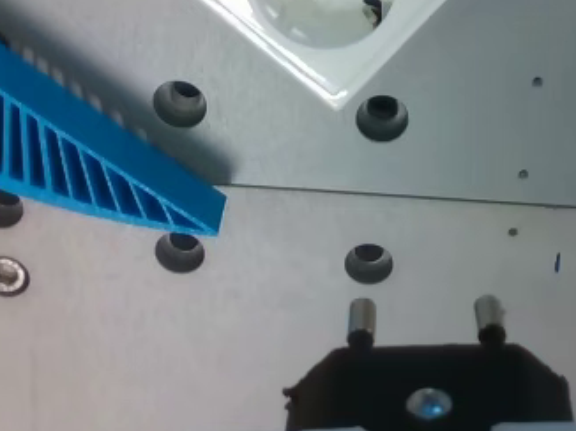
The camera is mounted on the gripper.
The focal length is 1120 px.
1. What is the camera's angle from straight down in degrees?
32 deg
